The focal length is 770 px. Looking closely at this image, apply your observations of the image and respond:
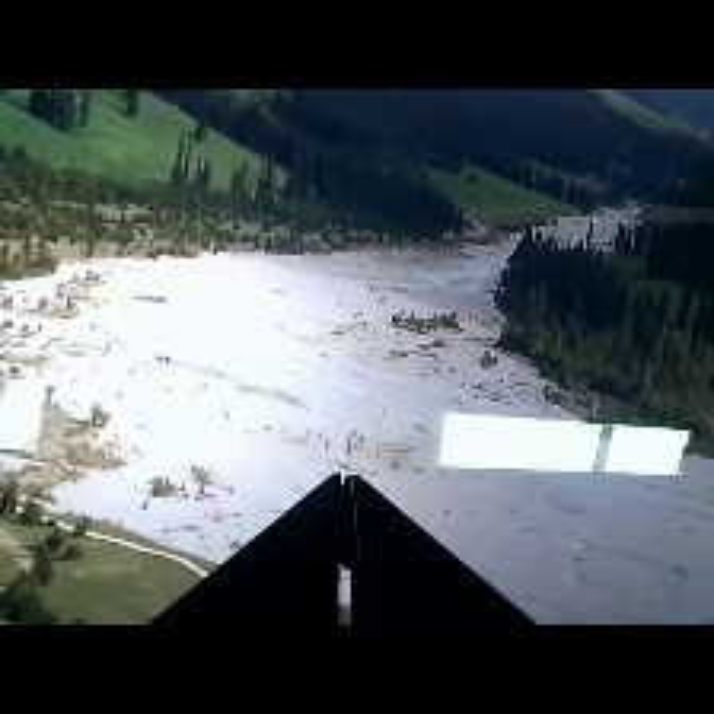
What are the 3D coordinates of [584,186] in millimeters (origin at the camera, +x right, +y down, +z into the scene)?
(161, -117, 491)

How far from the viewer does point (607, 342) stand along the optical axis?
50.7 centimetres

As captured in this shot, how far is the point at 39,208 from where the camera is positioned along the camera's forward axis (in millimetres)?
372

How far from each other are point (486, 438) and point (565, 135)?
0.645 ft

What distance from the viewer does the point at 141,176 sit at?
389 mm

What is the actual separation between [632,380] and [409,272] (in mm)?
180

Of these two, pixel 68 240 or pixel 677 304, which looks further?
pixel 677 304

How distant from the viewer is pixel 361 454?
45.5 cm

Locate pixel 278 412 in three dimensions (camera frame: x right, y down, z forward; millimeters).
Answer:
(-31, 25, 434)

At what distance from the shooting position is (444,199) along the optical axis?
0.457 metres

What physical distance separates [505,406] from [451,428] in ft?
0.132

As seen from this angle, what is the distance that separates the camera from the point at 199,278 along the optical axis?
1.335ft

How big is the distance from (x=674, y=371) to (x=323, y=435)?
10.02 inches

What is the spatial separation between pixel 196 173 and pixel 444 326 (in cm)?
17.2

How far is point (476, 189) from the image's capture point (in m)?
0.464

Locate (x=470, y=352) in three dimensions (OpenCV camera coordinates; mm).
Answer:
(84, -10, 474)

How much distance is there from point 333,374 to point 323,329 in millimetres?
27

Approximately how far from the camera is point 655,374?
0.520 m

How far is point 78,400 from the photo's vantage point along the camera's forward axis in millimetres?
392
